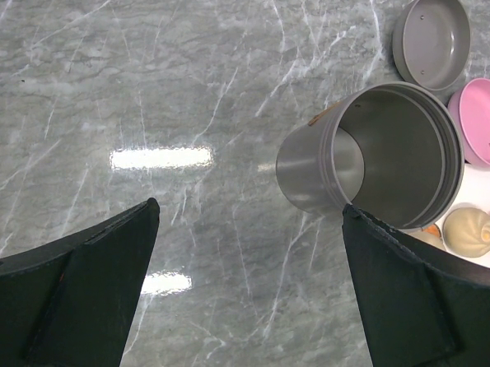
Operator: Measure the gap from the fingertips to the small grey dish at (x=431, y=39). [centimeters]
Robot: The distance separating the small grey dish at (x=431, y=39) from the fingertips is 38.0 cm.
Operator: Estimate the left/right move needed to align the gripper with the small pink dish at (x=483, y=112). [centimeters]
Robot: The lateral shift required before the jaws line up with the small pink dish at (x=483, y=112) is 28.8 cm right.
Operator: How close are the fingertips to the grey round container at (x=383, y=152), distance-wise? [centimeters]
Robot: Straight-line range from the fingertips to the grey round container at (x=383, y=152): 22.4 cm.
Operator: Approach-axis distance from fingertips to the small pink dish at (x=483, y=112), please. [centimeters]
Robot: Along where the gripper points, the separation between its tips and the small pink dish at (x=483, y=112) is 24.3 cm.
